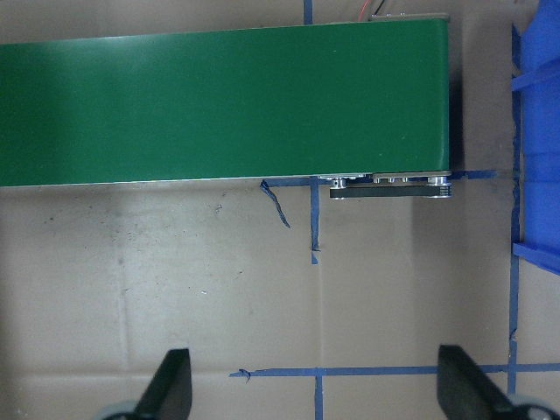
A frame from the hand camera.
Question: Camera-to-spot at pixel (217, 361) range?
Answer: 51.7 centimetres

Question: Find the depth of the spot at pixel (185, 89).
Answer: 41.6 centimetres

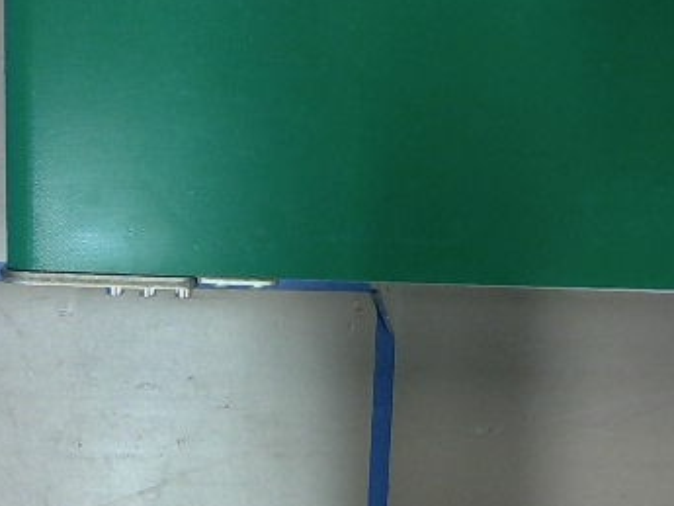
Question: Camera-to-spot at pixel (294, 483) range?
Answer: 45.6 centimetres

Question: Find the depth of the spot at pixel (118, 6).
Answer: 36.2 centimetres

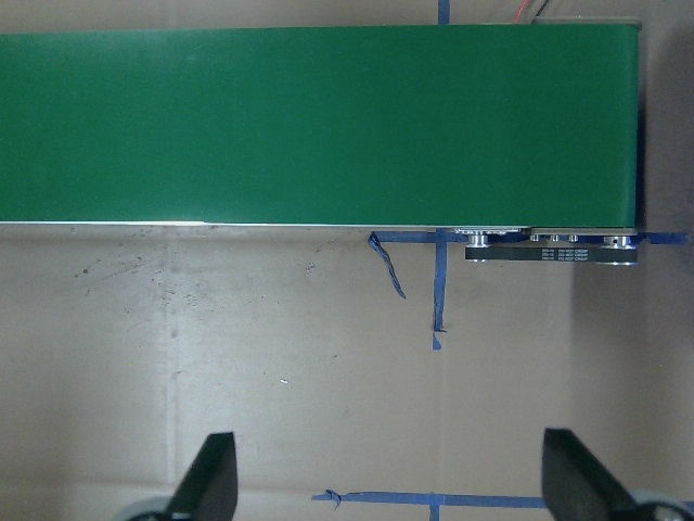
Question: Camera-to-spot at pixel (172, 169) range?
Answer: 38.9 centimetres

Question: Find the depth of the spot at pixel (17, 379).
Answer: 48.0 centimetres

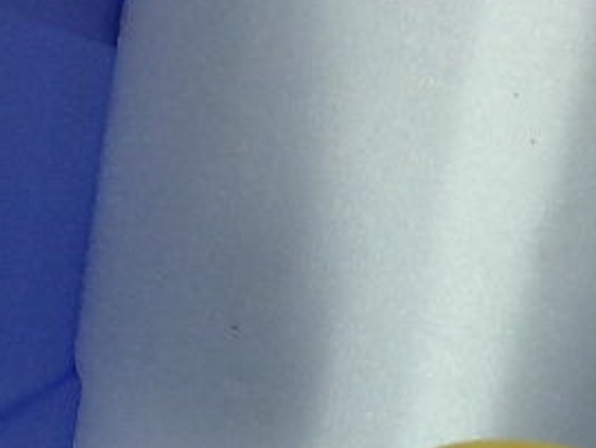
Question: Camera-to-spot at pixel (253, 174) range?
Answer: 22.6 centimetres

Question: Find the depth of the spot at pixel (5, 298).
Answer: 19.4 centimetres

